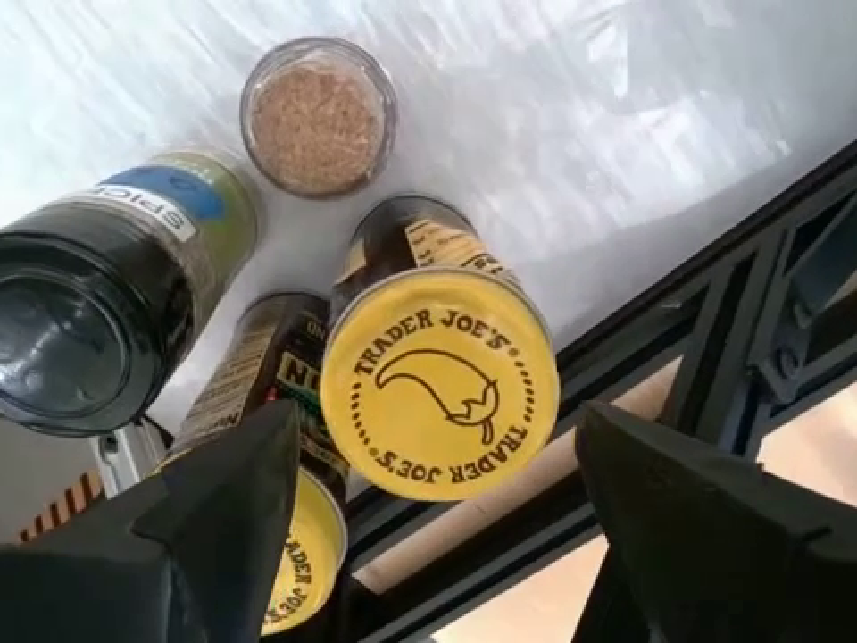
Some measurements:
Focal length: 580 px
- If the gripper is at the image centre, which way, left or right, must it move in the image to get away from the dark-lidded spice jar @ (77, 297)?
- Right
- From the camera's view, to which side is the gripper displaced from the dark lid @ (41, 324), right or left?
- Right
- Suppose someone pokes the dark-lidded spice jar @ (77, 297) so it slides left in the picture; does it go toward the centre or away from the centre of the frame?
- Away from the centre
